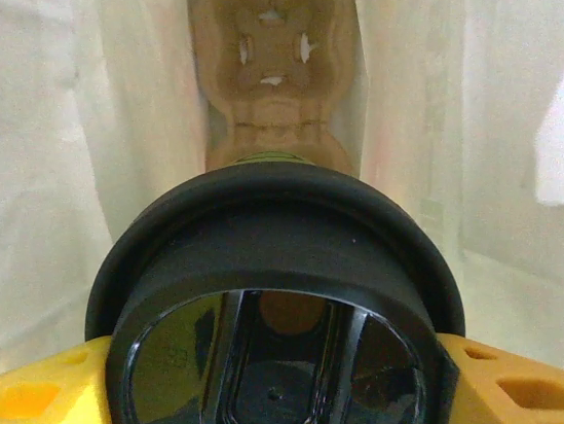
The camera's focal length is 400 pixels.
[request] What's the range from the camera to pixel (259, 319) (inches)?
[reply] 3.2 in
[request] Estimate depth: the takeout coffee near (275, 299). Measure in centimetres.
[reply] 7.9 cm
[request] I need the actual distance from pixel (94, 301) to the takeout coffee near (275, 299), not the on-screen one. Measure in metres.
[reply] 0.045 m
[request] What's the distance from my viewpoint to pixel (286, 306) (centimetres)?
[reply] 8.0 cm
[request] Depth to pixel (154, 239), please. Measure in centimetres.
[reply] 8.8 cm
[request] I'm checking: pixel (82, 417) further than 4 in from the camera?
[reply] No
